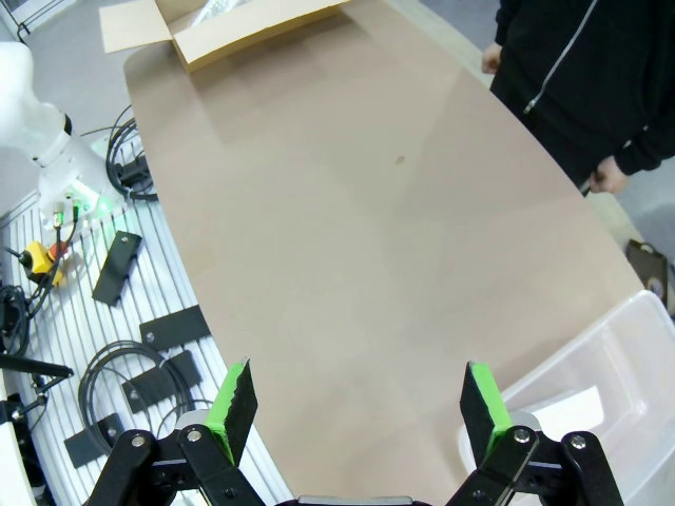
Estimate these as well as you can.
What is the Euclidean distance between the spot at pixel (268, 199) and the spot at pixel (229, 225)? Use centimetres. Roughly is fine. 6
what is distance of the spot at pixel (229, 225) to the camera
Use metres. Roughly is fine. 0.47
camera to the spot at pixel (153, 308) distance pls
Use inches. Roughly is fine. 20
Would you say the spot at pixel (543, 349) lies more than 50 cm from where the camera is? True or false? false
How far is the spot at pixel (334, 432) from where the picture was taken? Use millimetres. 372
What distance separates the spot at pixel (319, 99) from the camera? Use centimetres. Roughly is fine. 52
